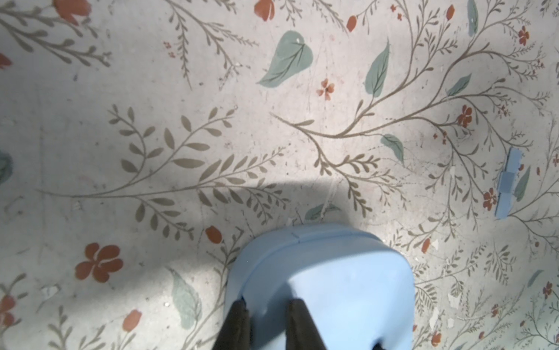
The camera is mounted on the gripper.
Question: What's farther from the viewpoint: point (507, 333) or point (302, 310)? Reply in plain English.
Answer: Point (507, 333), it's more distant.

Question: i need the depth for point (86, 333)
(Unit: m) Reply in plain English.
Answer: Roughly 0.10 m.

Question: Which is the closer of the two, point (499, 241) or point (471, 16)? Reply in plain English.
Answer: The nearer one is point (471, 16).

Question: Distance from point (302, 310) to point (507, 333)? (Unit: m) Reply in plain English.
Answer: Roughly 0.29 m.

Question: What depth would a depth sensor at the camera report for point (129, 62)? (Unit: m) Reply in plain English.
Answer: Roughly 0.09 m.

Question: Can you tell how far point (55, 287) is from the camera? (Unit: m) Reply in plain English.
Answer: Point (55, 287) sits about 0.09 m away.

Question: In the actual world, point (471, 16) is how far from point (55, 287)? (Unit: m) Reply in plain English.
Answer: About 0.28 m, straight-line.

